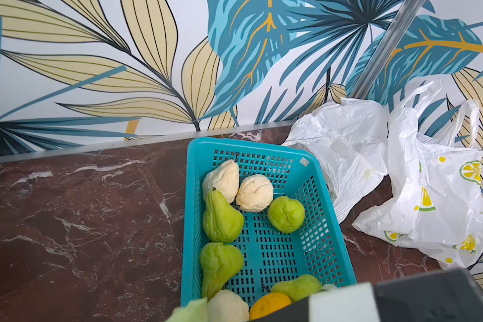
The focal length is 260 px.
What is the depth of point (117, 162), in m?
0.513
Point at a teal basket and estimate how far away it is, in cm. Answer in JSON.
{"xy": [279, 248], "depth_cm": 52.0}
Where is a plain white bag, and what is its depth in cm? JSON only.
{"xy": [343, 149], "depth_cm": 58.1}
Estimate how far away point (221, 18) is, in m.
0.487
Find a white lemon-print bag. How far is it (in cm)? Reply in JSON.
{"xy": [435, 201], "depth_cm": 56.6}
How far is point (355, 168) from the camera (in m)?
0.533
